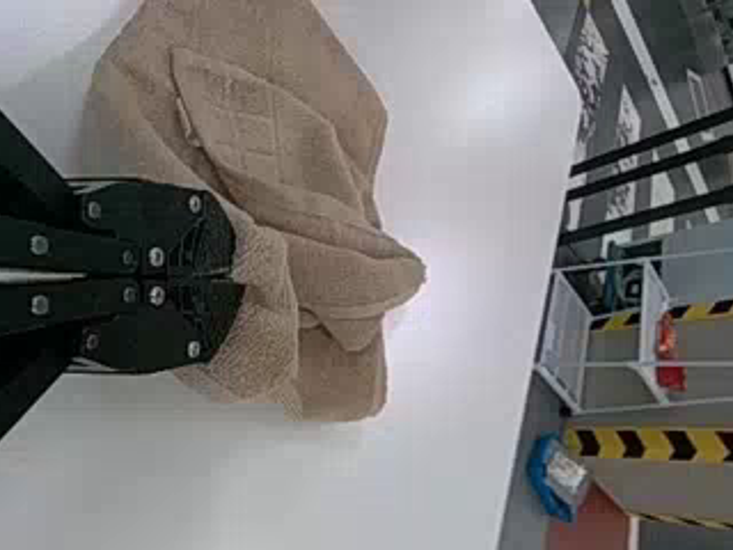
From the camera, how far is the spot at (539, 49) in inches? 31.7
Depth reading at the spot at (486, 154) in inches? 24.3
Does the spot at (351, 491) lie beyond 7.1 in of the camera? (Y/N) Y
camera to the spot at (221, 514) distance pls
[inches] 12.2
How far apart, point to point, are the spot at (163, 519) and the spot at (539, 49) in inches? 32.8
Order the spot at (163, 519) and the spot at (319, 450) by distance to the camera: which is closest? spot at (163, 519)
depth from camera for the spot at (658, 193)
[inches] 164.3
